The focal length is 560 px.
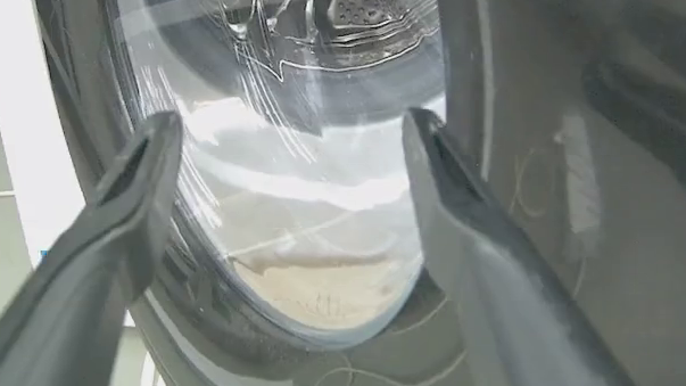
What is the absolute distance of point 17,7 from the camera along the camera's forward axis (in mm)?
421

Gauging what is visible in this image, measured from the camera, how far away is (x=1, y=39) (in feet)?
1.445

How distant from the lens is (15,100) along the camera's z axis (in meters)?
0.480

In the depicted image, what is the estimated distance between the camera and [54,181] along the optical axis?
53.8cm

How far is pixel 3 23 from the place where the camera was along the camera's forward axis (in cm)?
43.0

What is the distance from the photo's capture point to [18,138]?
19.96 inches
